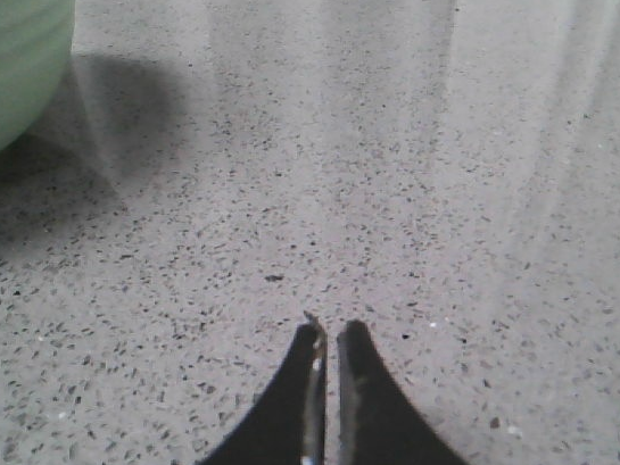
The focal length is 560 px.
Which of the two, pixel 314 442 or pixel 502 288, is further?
pixel 502 288

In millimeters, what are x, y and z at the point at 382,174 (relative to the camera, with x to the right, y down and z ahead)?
(32, -26, 243)

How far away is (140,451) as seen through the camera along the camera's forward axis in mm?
144

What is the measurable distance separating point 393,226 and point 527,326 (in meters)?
0.062

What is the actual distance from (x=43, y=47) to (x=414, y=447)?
197mm

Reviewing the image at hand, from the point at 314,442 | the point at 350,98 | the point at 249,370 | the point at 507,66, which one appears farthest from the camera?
the point at 507,66

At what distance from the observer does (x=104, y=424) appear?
15.0cm

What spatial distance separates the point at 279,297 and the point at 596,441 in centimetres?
9.9

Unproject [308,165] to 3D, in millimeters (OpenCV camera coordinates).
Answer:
(-1, -30, 250)

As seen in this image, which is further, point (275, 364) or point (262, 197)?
point (262, 197)

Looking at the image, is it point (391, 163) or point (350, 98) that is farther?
point (350, 98)

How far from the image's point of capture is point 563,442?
0.143 metres

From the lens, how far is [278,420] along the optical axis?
0.262ft

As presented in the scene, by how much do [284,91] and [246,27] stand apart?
112 mm

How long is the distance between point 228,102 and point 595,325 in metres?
0.208

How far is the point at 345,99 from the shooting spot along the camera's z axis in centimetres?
30.2

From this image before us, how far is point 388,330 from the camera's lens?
0.173 m

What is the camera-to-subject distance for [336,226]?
21.4 cm

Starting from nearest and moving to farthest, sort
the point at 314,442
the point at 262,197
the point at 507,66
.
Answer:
the point at 314,442 < the point at 262,197 < the point at 507,66

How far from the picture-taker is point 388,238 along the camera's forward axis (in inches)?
8.22

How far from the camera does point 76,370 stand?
0.164m

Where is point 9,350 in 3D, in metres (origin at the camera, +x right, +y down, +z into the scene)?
(-0.088, 0.035, 0.170)

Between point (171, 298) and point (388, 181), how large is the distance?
10.5 cm
